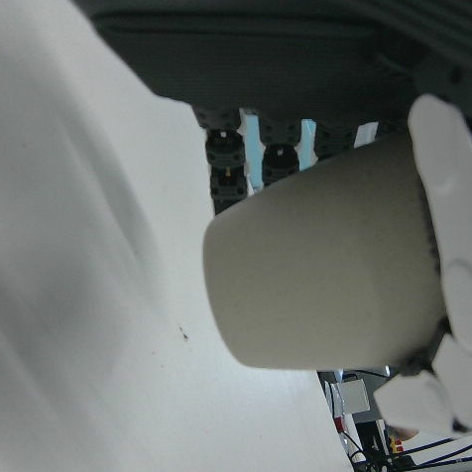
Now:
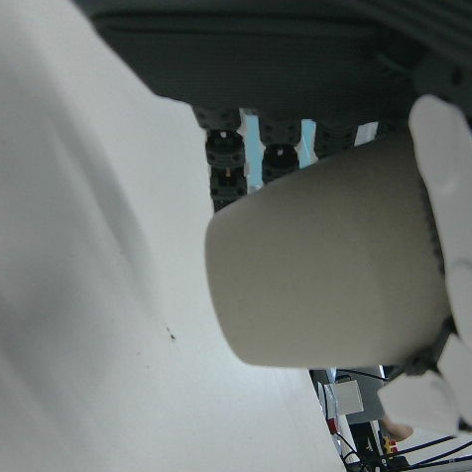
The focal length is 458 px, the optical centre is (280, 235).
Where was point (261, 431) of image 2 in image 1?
[270, 430]
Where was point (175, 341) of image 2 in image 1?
[187, 341]
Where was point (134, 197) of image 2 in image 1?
[147, 199]
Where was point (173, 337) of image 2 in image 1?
[185, 337]
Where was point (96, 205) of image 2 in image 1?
[112, 207]
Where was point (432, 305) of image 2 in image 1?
moved
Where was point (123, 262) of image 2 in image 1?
[137, 263]
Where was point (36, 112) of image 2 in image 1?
[54, 116]
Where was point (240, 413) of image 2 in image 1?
[250, 411]
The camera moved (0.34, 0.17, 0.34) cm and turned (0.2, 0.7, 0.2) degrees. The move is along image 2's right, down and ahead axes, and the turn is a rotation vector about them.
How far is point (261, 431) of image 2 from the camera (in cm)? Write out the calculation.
Same point in image 1: (270, 430)
Lens distortion: small
Without the rotation = (270, 430) rotated by (-0.2, -0.7, -0.2) degrees = (265, 432)
Shift in x = 265 - 261 = 4 px, too small to triangulate
Depth by eye ~ 38.9 cm
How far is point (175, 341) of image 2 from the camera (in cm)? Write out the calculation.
Same point in image 1: (187, 341)
Lens distortion: small
Without the rotation = (187, 341) rotated by (-0.2, -0.7, -0.2) degrees = (181, 343)
Shift in x = 181 - 175 = 6 px, too small to triangulate
Depth by eye ~ 27.4 cm
